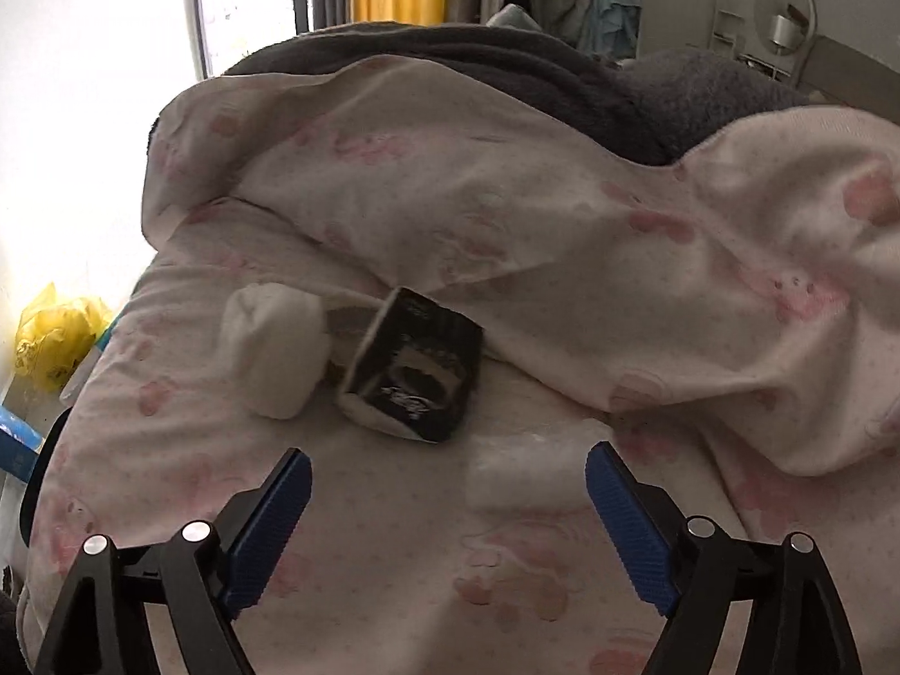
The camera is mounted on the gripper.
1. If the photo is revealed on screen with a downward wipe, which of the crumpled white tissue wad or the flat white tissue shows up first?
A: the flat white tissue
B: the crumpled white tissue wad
B
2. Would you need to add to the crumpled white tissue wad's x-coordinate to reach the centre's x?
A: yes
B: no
A
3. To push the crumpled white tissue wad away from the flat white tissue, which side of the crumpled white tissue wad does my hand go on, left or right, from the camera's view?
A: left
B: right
B
